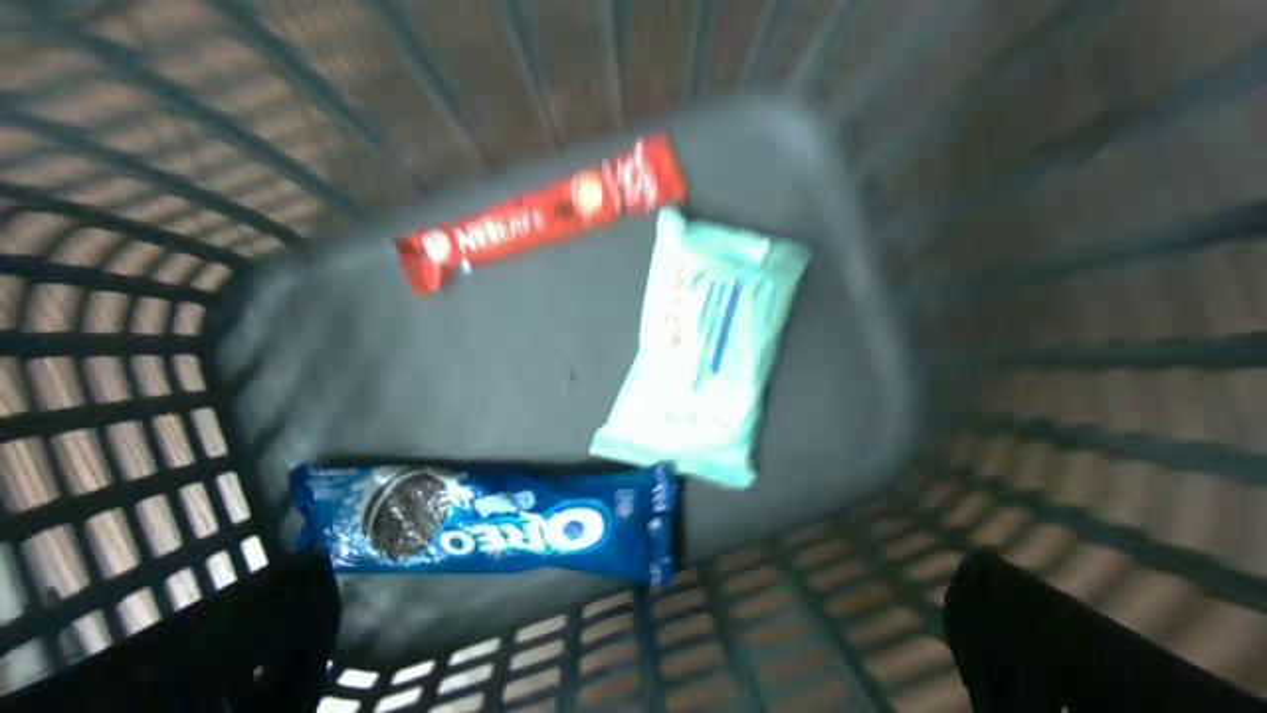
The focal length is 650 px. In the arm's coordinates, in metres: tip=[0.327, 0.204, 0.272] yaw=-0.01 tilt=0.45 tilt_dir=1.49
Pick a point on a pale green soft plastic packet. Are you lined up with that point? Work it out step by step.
Pale green soft plastic packet: at (727, 270)
Going straight down, the gripper lands at: (619, 421)
Error right in the picture: about 0.054 m
Error up in the picture: about 0.078 m
Picture right, in the arm's axes = (cos(yaw), sin(yaw)) = (cos(-0.01), sin(-0.01)) = (1.000, -0.010)
Picture up, in the arm's axes = (-sin(yaw), cos(yaw)) = (0.010, 1.000)
Move = error right * picture right + error up * picture up = 0.054 * (1.000, -0.010) + 0.078 * (0.010, 1.000) = (0.055, 0.077) m
Target = tip + move = (0.327, 0.204) + (0.055, 0.077) = (0.382, 0.281) m
Distance to move = sqrt(0.055^2 + 0.077^2) = 0.095 m
Lined up (within 0.02 m)? 0.095 >= 0.02, so no
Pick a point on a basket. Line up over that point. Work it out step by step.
Basket: at (1000, 149)
Going straight down, the gripper lands at: (619, 421)
Error right in the picture: about 0.136 m
Error up in the picture: about 0.109 m
Picture right, in the arm's axes = (cos(yaw), sin(yaw)) = (cos(-0.01), sin(-0.01)) = (1.000, -0.010)
Picture up, in the arm's axes = (-sin(yaw), cos(yaw)) = (0.010, 1.000)
Move = error right * picture right + error up * picture up = 0.136 * (1.000, -0.010) + 0.109 * (0.010, 1.000) = (0.137, 0.108) m
Target = tip + move = (0.327, 0.204) + (0.137, 0.108) = (0.464, 0.312) m
Distance to move = sqrt(0.137^2 + 0.108^2) = 0.174 m
Already lined up (within 0.02 m)? 0.174 >= 0.02, so no
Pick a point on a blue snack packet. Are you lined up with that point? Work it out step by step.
Blue snack packet: at (398, 517)
Going straight down, the gripper lands at: (619, 421)
Error right in the picture: about -0.113 m
Error up in the picture: about -0.051 m
Picture right, in the arm's axes = (cos(yaw), sin(yaw)) = (cos(-0.01), sin(-0.01)) = (1.000, -0.010)
Picture up, in the arm's axes = (-sin(yaw), cos(yaw)) = (0.010, 1.000)
Move = error right * picture right + error up * picture up = -0.113 * (1.000, -0.010) + (-0.051) * (0.010, 1.000) = (-0.114, -0.050) m
Target = tip + move = (0.327, 0.204) + (-0.114, -0.050) = (0.213, 0.154) m
Distance to move = sqrt((-0.114)^2 + (-0.050)^2) = 0.124 m
Lined up (within 0.02 m)? 0.124 >= 0.02, so no
